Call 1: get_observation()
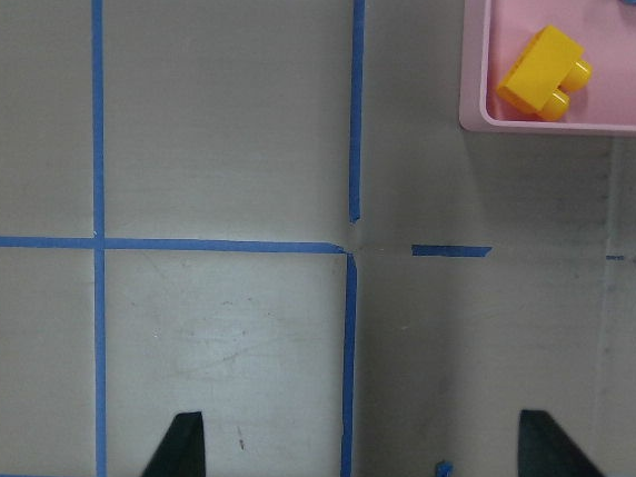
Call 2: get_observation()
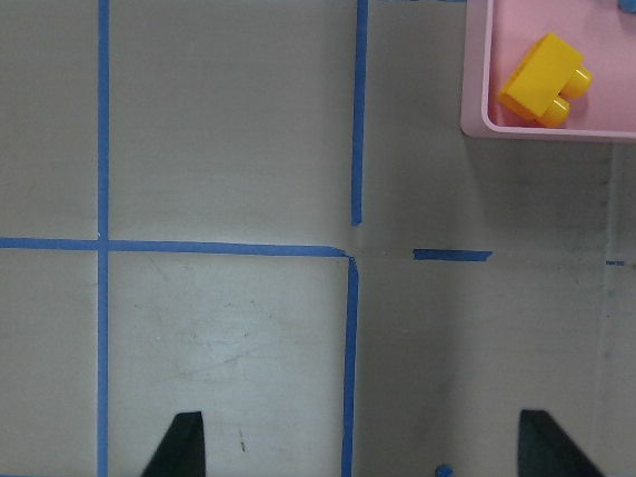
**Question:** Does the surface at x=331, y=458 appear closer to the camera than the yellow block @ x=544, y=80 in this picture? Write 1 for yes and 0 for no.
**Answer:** 0

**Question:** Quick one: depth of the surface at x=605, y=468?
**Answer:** 501 mm.

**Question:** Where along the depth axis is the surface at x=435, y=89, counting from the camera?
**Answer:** 473 mm.

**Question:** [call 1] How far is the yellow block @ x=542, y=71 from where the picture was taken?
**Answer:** 431 mm.

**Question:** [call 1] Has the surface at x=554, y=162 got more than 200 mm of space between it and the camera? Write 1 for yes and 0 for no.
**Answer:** 1

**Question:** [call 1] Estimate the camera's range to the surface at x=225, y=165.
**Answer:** 481 mm.

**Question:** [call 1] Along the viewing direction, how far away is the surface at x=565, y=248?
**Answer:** 479 mm.

